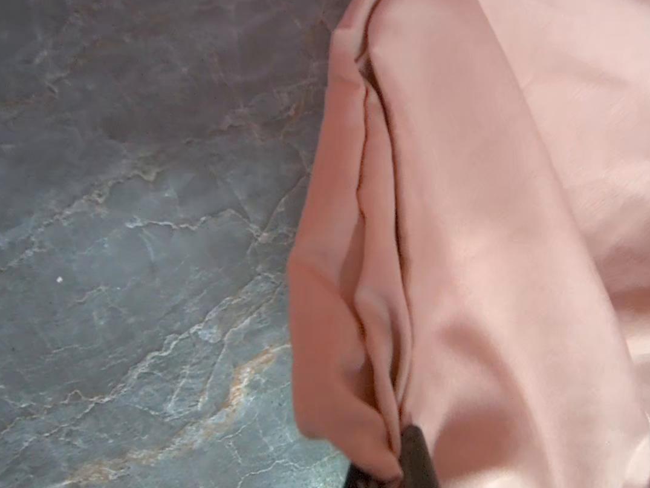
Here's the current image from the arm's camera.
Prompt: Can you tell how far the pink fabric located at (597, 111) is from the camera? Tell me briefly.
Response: About 143 millimeters from the camera.

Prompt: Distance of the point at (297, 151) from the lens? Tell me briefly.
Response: It's 179 millimeters away.

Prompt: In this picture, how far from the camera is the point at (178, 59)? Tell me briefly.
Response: It's 182 millimeters away.

